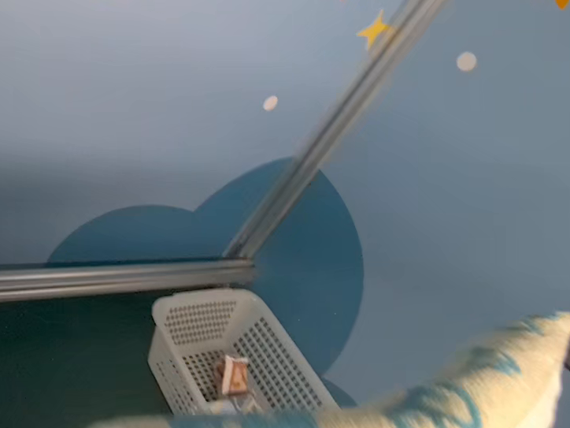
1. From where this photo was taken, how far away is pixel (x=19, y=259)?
Somewhere near 75.4 centimetres.
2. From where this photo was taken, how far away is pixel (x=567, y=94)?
Somewhere near 77.4 centimetres.
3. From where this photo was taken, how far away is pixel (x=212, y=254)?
Somewhere near 106.4 centimetres.
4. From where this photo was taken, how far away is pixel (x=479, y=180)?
Somewhere near 83.9 centimetres.
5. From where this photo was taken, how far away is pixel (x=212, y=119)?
Somewhere near 79.3 centimetres.
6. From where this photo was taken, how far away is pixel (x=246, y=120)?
Somewhere near 84.6 centimetres.
